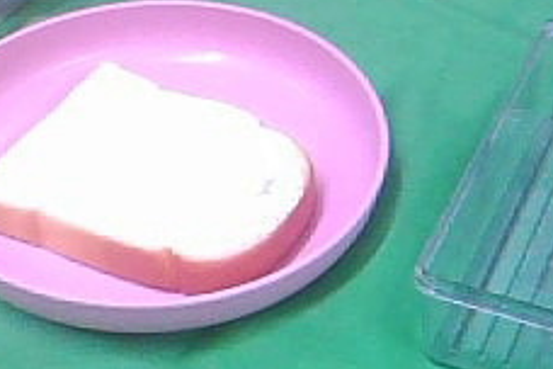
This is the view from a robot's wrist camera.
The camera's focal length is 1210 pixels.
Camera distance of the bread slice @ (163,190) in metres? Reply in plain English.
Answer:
In camera coordinates, the bread slice @ (163,190) has a depth of 0.501 meters.
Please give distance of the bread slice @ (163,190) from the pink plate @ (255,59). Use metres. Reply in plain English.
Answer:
Straight-line distance, the bread slice @ (163,190) to the pink plate @ (255,59): 0.120 meters.
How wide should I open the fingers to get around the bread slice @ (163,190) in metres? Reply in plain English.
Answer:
The bread slice @ (163,190) measures 0.129 meters across.
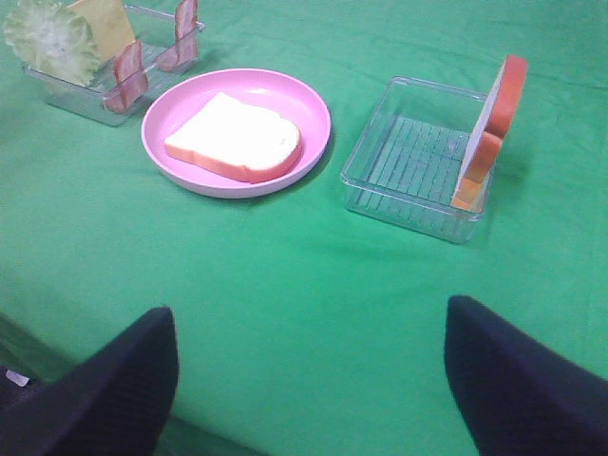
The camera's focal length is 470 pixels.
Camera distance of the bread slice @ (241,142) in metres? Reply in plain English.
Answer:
In camera coordinates, the bread slice @ (241,142) has a depth of 0.503 meters.
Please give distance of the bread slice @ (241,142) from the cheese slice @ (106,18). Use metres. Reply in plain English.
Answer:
Straight-line distance, the bread slice @ (241,142) to the cheese slice @ (106,18): 0.258 meters.
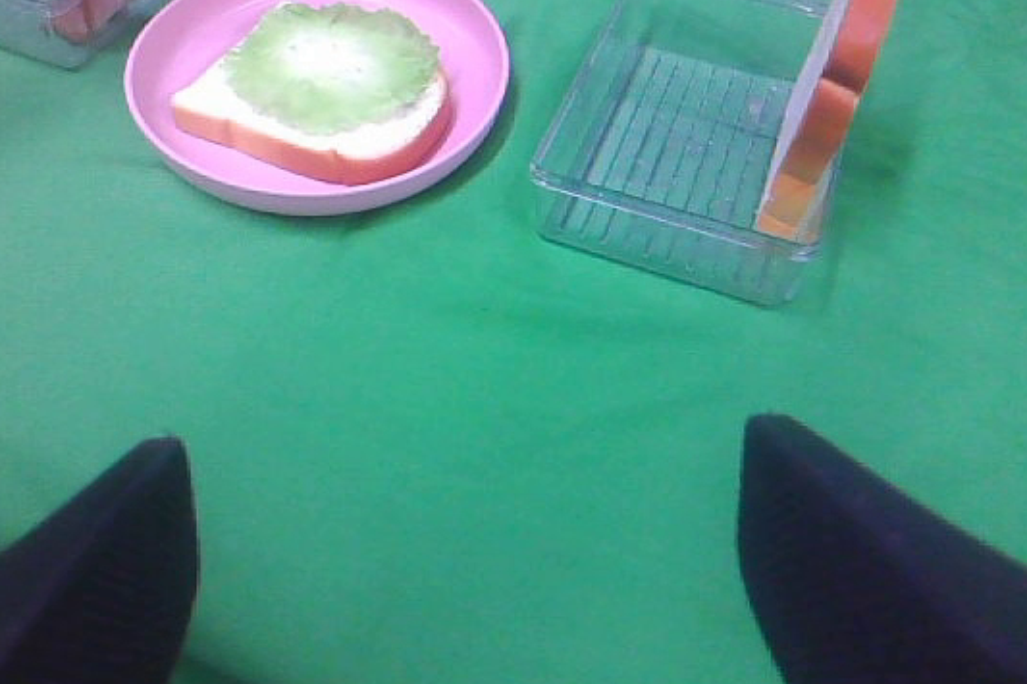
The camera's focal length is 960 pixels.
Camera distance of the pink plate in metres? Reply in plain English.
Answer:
In camera coordinates, the pink plate has a depth of 0.569 meters.
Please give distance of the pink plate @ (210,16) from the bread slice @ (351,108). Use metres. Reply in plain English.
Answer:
Straight-line distance, the pink plate @ (210,16) to the bread slice @ (351,108): 0.131 meters.
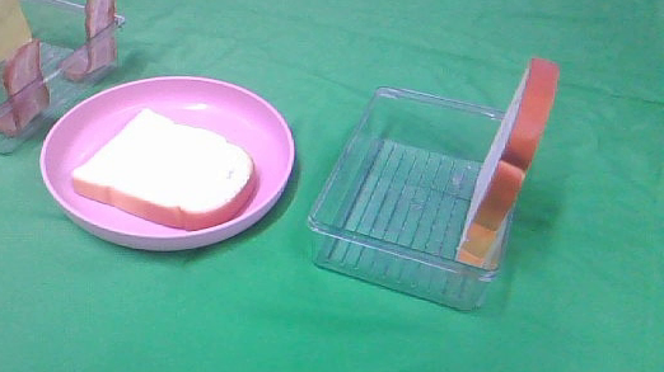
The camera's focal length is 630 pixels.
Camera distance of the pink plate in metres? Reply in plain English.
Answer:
In camera coordinates, the pink plate has a depth of 0.588 meters.
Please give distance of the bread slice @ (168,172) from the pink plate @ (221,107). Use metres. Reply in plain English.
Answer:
Straight-line distance, the bread slice @ (168,172) to the pink plate @ (221,107): 0.118 meters.
